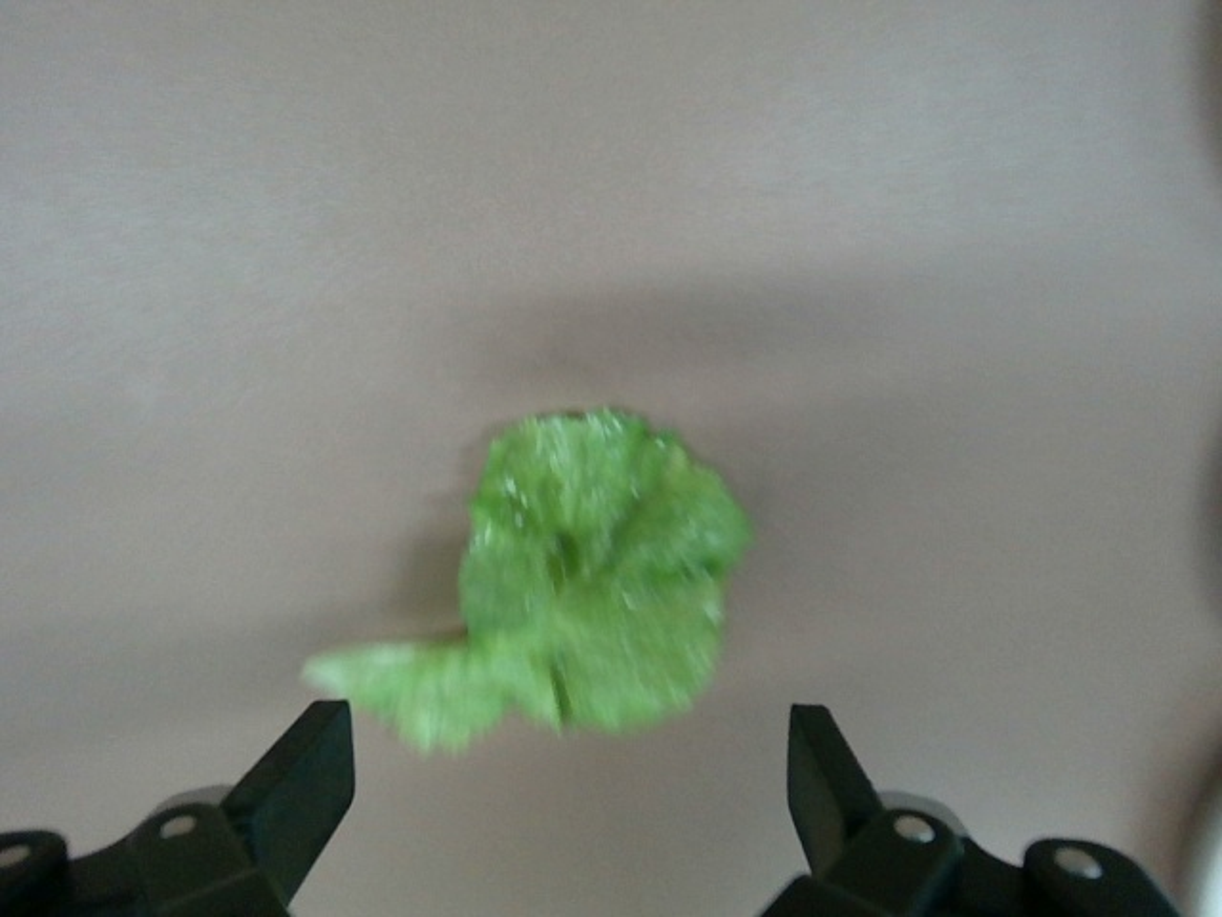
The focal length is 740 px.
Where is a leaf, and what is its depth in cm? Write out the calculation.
Position in the image: (604, 545)
Edge pixels: (448, 746), (689, 457)
Span in the image = √((689 − 448)² + (746 − 457)²) = 376 px
Actual span ≈ 14.6 cm
Depth = focal length × actual span ÷ span in the image = 740 × 14.6 ÷ 376 = 28.7 cm
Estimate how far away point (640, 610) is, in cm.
28.4
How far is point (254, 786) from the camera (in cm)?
11.7
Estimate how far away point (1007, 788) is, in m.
0.360
